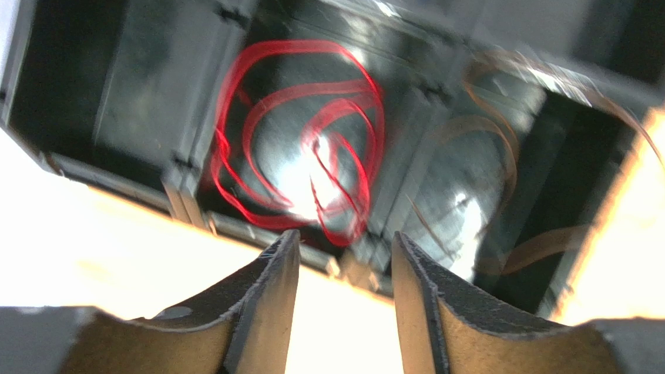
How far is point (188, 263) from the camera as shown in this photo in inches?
12.93

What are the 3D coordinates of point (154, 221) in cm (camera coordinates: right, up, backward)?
(-15.0, -2.9, -32.7)

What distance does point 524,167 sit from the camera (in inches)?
11.35

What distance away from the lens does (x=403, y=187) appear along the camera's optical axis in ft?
0.73

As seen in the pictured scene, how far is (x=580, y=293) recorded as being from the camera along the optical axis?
0.976 feet

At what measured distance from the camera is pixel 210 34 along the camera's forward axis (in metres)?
0.22

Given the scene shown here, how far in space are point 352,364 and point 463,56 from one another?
0.26 m

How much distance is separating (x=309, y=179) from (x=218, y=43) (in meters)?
0.12

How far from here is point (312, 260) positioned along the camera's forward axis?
272 millimetres

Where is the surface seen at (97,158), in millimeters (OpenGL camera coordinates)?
(-192, 23, -318)

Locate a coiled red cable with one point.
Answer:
[326,118]

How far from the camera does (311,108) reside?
300 mm

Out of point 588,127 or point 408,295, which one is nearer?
point 408,295

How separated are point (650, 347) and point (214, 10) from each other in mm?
242

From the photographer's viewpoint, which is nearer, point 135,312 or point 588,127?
point 588,127

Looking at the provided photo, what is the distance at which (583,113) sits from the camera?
0.24 meters

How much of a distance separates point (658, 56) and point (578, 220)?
9.9 cm

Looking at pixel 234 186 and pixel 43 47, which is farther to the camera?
pixel 234 186
